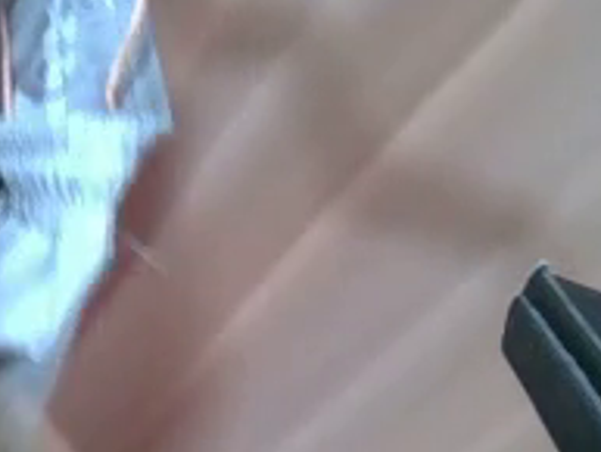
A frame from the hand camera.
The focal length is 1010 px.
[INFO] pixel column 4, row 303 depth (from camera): 35.0 cm
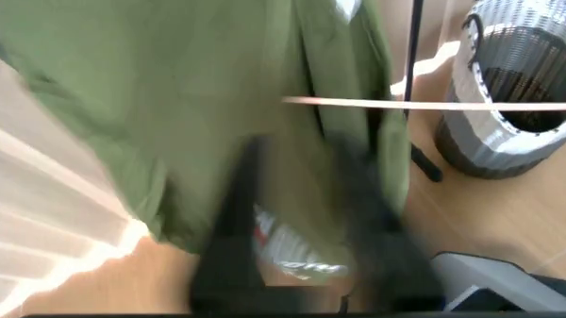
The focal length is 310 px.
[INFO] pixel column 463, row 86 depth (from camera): 86.1 cm
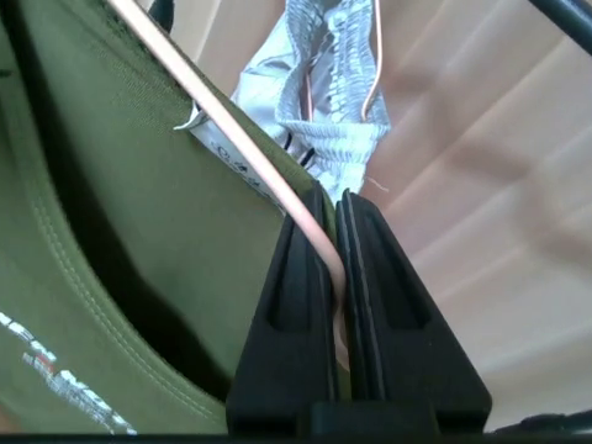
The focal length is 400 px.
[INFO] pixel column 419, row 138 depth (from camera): 60.8 cm
